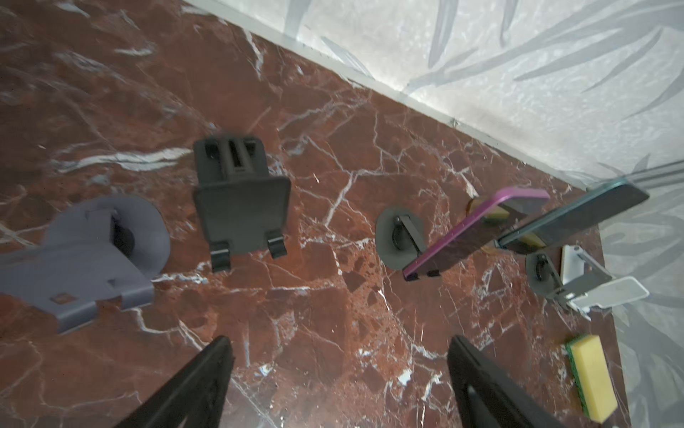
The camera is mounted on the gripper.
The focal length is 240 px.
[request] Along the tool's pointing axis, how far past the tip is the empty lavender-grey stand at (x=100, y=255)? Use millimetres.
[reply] 62
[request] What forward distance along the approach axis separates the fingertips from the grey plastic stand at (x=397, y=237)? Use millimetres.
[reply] 219
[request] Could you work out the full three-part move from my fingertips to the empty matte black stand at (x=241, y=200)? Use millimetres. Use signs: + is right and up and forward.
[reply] [-73, +15, +105]
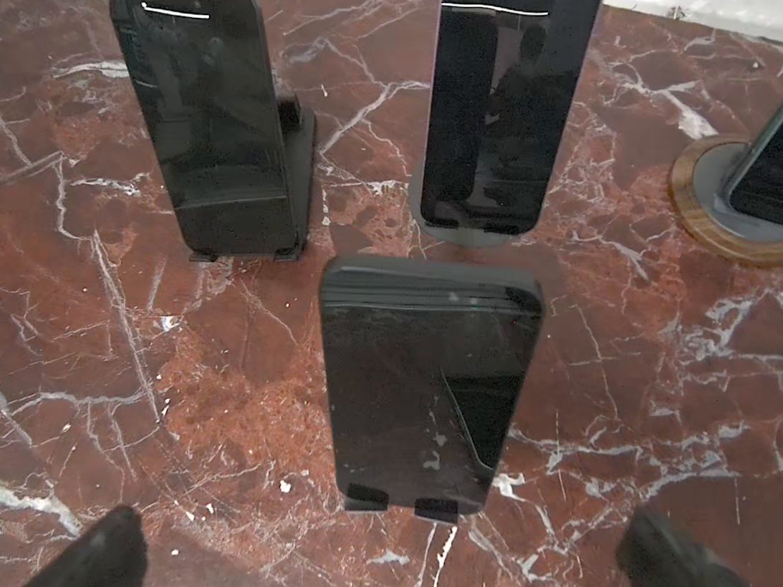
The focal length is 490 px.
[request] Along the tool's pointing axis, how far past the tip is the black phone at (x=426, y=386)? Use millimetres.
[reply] 77
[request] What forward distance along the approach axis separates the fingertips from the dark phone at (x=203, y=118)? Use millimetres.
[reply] 198
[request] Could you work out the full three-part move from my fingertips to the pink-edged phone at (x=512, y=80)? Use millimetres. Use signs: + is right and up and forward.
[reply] [+69, +52, +185]
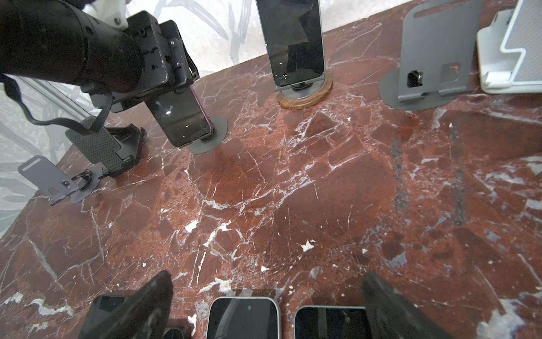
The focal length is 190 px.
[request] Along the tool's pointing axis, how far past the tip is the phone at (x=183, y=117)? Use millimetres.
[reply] 223
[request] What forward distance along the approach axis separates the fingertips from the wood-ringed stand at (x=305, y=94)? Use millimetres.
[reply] 257
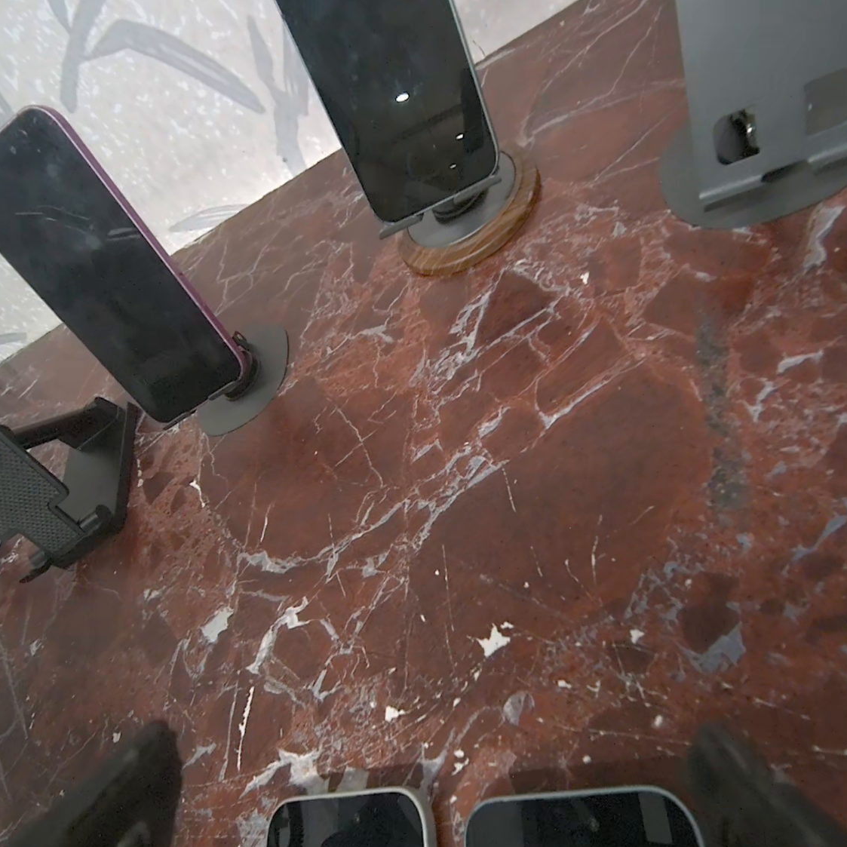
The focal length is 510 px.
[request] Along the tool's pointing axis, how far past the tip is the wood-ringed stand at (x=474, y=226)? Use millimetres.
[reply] 256
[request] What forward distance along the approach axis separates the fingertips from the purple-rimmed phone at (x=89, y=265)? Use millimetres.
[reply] 220
